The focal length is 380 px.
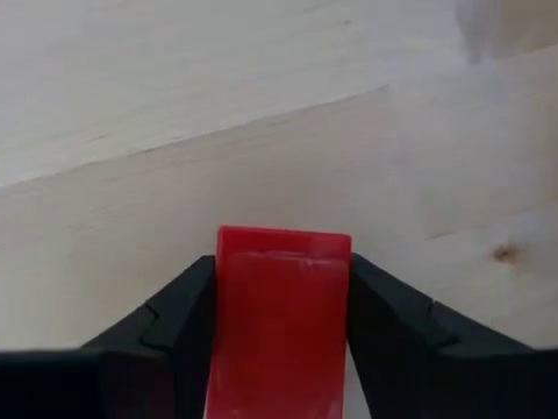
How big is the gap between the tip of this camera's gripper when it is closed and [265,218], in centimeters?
1.6

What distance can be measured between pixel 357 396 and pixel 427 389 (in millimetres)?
51

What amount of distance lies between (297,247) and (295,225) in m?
0.018

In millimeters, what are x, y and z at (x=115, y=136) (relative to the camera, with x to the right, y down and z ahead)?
(-48, -21, 106)

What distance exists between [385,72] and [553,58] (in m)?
0.051

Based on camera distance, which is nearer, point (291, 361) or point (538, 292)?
point (291, 361)

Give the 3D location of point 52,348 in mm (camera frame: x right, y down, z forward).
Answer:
(-66, 40, 104)

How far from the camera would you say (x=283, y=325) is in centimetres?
9.2

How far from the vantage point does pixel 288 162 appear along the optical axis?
0.111m

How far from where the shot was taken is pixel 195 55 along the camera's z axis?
109 millimetres

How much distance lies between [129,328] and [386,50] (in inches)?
4.02

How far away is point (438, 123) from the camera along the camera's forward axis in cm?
11.5

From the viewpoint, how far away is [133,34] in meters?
0.107

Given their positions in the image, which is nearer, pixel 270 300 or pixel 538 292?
pixel 270 300

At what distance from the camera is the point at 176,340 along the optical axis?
0.061 metres

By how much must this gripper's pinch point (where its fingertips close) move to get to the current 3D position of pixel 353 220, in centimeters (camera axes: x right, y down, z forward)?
(2.1, -1.5, 0.2)

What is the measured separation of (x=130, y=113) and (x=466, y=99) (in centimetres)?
9.9

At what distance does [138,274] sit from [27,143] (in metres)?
0.051

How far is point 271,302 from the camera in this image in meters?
0.092

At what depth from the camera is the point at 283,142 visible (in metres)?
0.111

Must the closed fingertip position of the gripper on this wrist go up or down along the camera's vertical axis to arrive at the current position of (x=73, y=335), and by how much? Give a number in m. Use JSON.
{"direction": "down", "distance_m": 0.019}

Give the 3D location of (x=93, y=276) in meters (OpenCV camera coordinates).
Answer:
(-0.054, 0.019, 0.105)

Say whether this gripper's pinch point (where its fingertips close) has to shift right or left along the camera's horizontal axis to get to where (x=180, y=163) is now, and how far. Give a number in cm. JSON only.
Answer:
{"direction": "left", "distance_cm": 2.9}

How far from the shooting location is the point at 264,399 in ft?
0.299
